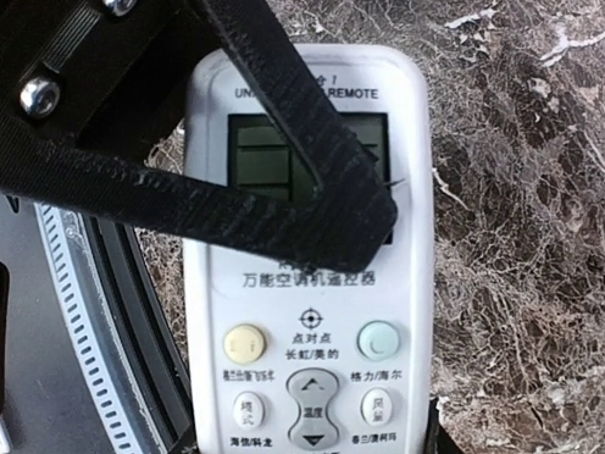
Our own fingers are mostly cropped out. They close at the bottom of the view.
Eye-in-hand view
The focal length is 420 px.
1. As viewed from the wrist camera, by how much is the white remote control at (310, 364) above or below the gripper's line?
Up: 3.0 cm
